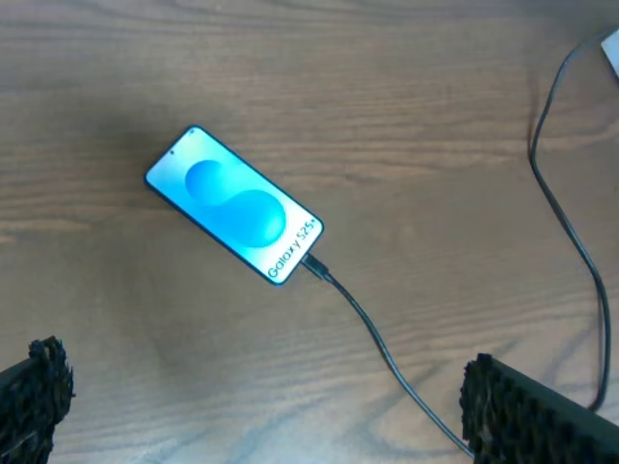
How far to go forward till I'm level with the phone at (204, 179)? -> Roughly 0.289 m ahead of the tips.
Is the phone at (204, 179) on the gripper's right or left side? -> From what I can see, left.
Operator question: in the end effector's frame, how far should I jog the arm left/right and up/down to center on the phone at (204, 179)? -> You'd move 0.056 m to the left and 0.052 m down.
